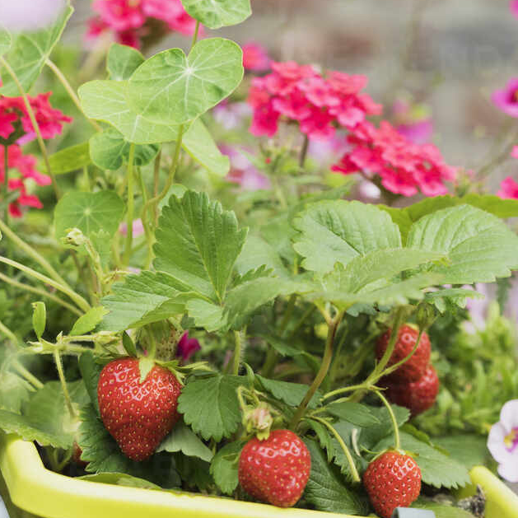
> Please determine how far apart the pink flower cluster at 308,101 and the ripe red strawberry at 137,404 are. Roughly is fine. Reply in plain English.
In the real scene, the pink flower cluster at 308,101 and the ripe red strawberry at 137,404 are separated by 20 cm, point to point.
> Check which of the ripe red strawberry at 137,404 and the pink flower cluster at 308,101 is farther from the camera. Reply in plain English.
Looking at the ripe red strawberry at 137,404 and the pink flower cluster at 308,101, the one further back is the pink flower cluster.
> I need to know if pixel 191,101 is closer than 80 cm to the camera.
yes
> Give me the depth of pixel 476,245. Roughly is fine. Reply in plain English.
The distance between the camera and pixel 476,245 comes out to 44 cm.
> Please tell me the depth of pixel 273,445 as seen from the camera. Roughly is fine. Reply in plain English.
Looking through the camera, pixel 273,445 is about 42 cm away.
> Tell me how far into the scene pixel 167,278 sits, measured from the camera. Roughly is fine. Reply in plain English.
Measured from the camera, pixel 167,278 is 43 cm away.
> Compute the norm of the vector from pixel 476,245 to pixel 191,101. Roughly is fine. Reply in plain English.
As the crow flies, pixel 476,245 to pixel 191,101 is 12 cm.
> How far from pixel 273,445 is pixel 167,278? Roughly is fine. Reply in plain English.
distance from pixel 167,278 to pixel 273,445 is roughly 7 cm
